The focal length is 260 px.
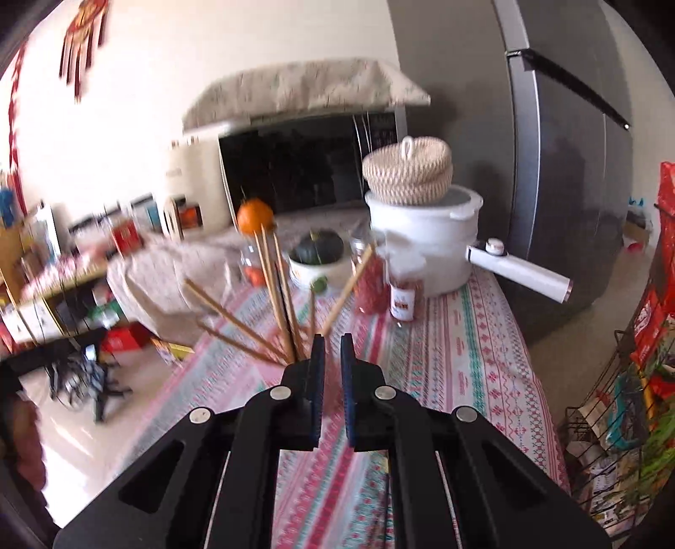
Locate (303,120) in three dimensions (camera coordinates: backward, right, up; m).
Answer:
(-0.538, -0.072, 0.381)

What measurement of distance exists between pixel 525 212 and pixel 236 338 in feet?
2.135

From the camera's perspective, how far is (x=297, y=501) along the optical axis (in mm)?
207

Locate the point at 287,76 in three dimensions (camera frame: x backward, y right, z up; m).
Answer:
(-0.462, -0.106, 0.469)

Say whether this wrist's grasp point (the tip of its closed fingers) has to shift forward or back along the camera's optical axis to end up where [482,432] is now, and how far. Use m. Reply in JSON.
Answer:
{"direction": "back", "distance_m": 0.076}

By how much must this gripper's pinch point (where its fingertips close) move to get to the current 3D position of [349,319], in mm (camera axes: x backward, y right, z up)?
(-343, 30, -38)

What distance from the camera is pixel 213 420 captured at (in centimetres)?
6.2

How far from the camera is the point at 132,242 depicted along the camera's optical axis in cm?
65.6

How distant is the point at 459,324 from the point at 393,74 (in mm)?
592

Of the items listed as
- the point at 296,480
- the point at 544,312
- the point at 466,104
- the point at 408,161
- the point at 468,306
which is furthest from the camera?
the point at 544,312

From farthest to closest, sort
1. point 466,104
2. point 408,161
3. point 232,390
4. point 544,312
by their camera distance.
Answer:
point 544,312 > point 466,104 > point 408,161 > point 232,390

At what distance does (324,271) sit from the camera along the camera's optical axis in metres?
0.492

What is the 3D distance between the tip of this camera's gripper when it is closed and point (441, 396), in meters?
0.260

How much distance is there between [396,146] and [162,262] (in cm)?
69.9

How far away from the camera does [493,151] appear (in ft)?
1.552

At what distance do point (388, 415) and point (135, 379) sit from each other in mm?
1108

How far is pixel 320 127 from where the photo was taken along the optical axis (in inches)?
21.87

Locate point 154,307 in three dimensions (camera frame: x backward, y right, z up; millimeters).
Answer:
(-694, -577, -91)

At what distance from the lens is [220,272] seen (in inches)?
27.12

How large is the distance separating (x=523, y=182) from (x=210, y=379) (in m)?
0.716

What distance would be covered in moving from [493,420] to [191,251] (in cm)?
78.0

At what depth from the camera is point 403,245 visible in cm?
43.7

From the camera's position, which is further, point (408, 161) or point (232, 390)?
point (408, 161)

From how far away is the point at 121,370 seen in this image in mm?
783

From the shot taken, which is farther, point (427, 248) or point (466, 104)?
point (466, 104)

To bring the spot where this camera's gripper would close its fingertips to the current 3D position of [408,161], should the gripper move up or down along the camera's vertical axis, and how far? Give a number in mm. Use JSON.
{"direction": "up", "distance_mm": 243}

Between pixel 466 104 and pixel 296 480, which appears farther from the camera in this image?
pixel 466 104
